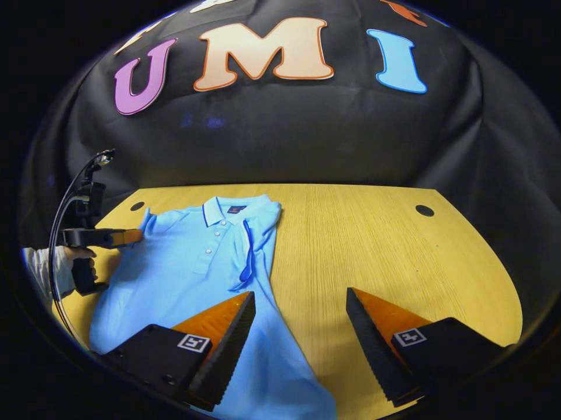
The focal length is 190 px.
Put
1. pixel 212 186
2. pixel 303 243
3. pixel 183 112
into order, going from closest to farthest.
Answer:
pixel 303 243 < pixel 183 112 < pixel 212 186

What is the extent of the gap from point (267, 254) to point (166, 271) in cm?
18.7

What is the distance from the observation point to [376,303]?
104 millimetres

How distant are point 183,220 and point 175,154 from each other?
253mm

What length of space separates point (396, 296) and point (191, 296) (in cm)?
30.1

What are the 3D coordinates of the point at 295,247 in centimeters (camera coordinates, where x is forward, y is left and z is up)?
(31.3, -2.5, -7.3)

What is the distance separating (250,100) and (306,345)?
55.0 centimetres

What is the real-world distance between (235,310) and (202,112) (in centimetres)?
50.6

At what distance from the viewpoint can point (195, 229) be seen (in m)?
0.364

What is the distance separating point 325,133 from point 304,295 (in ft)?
1.383

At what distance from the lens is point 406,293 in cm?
20.2

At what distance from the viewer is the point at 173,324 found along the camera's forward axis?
0.182 m

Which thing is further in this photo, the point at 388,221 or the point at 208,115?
the point at 208,115

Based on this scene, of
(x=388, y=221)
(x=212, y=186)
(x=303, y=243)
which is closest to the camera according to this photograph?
(x=303, y=243)

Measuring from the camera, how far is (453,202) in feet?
1.747

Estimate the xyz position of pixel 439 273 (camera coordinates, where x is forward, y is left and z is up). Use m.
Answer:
(0.216, -0.272, -0.124)

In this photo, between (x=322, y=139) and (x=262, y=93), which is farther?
(x=322, y=139)

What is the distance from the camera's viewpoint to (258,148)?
474 mm

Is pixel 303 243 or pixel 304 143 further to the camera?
pixel 304 143

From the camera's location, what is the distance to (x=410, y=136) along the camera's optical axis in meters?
0.408

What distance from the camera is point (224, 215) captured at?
409mm

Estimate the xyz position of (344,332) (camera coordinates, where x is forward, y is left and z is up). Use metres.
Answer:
(0.172, -0.074, -0.172)

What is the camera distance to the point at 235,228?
0.351m
